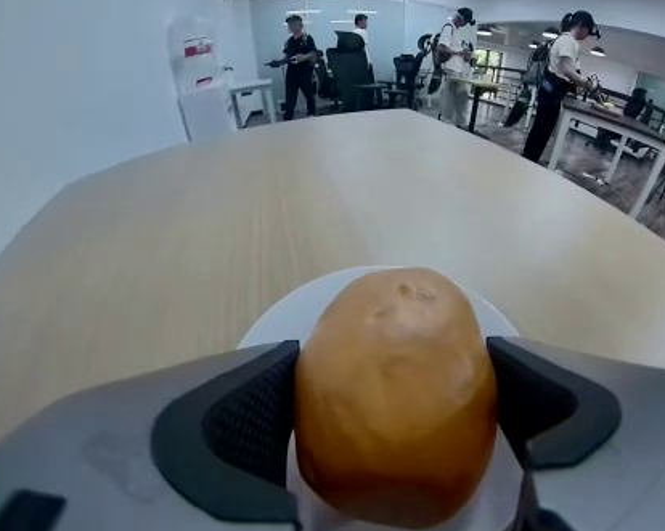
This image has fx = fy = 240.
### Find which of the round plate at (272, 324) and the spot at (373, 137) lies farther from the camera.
spot at (373, 137)

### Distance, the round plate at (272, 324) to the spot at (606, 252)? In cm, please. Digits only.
27.1

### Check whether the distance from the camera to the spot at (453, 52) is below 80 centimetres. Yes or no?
No.

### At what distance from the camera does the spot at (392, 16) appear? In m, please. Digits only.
2.760

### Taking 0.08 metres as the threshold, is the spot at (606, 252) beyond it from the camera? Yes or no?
Yes.

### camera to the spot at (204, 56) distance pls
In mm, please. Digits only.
1095

